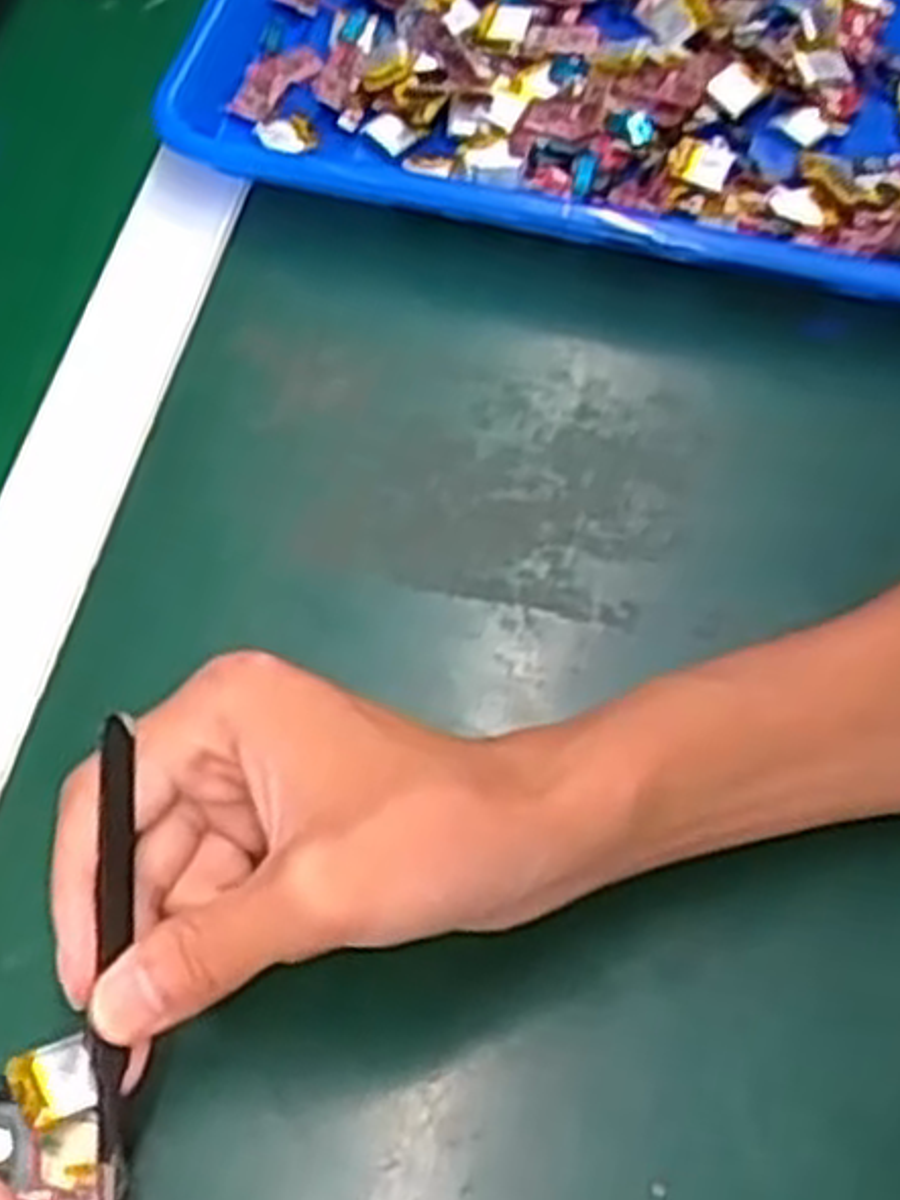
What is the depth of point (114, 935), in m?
0.36
